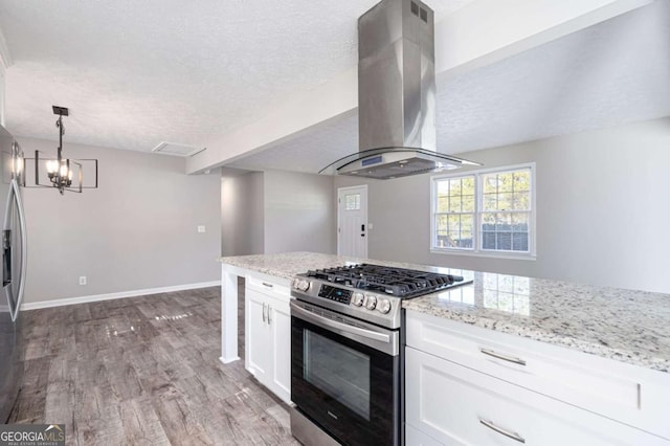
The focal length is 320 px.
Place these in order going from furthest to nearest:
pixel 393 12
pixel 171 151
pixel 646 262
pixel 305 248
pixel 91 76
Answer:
1. pixel 305 248
2. pixel 171 151
3. pixel 646 262
4. pixel 91 76
5. pixel 393 12

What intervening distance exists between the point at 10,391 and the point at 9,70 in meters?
2.39

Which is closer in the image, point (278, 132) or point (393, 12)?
point (393, 12)

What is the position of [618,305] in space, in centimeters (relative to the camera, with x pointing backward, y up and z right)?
(-127, -32, 111)

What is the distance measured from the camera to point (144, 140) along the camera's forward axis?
4.66m

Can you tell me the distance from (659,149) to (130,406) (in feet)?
19.0

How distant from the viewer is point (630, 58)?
2393mm

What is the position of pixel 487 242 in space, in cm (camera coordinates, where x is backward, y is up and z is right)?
(-525, -31, 247)

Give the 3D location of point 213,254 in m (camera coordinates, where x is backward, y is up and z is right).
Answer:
(-6.17, -0.61, -2.33)

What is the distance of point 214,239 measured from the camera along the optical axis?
6.17m

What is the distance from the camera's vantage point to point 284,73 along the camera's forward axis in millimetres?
2635

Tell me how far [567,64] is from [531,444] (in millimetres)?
2675

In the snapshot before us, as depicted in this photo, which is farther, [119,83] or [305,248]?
[305,248]

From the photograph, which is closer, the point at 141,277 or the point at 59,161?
the point at 59,161

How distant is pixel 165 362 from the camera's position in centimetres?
284

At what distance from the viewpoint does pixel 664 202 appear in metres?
3.72

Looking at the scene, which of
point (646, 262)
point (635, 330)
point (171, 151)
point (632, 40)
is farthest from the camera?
point (171, 151)

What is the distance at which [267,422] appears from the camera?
2.03m

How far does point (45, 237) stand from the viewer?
15.2 ft

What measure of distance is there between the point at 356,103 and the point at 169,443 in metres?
2.52

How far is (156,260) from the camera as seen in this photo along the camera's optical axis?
18.2 ft

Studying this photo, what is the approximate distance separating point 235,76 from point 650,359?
2.94 metres

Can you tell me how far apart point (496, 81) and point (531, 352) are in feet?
8.21
